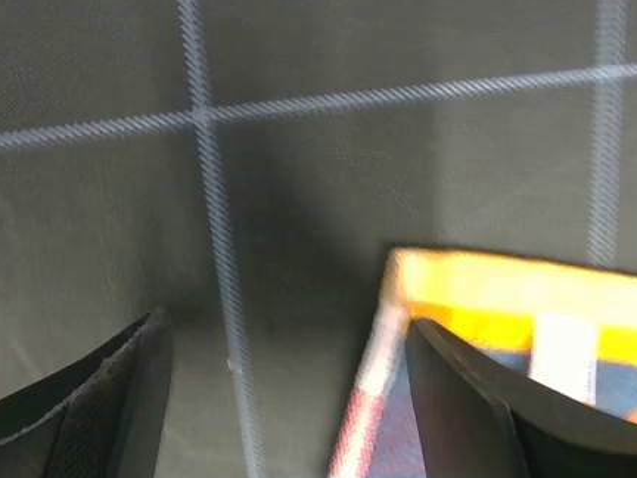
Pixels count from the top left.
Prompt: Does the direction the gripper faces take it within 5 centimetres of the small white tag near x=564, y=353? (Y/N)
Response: N

